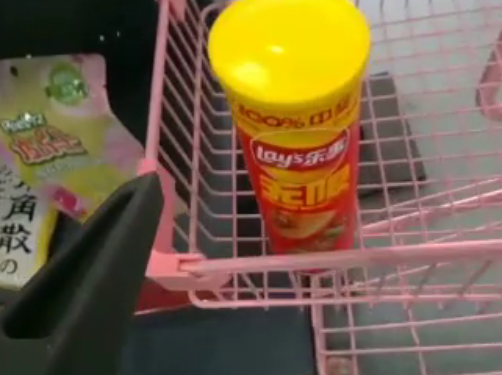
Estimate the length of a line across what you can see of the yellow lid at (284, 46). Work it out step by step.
Physical size ≈ 7.2 cm
Edge pixels: (208, 46), (369, 46)
Apparent size = 369 - 208 = 161 px
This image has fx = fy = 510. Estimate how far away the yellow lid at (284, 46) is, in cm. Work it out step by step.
Depth = focal length × physical size / apparent size = 510 × 7.2 / 161 = 22.8 cm
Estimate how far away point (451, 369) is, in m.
0.891
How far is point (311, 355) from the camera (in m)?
0.860
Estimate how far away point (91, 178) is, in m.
0.491
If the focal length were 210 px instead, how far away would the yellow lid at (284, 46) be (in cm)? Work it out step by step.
Depth = focal length × physical size / apparent size = 210 × 7.2 / 161 = 9.4 cm
